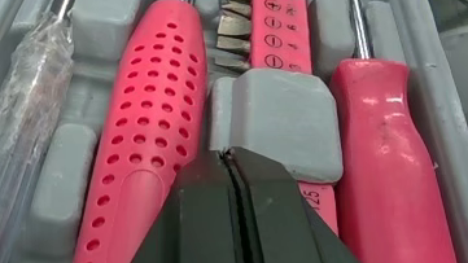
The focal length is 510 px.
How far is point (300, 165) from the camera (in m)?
0.107
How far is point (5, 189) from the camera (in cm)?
9.9
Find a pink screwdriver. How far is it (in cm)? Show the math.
Position in the image: (393, 189)
Endpoints: (338, 186), (433, 163)
Apparent size = √((433 − 338)² + (186 − 163)²) = 98 px
Actual size ≈ 2.1 cm
Depth = focal length × actual size ÷ apparent size = 510 × 2.1 ÷ 98 = 10.9 cm
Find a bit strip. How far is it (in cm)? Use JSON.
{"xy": [276, 27], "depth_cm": 13.7}
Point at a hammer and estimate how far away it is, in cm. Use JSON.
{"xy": [149, 149], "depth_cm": 10.1}
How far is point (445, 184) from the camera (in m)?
0.111
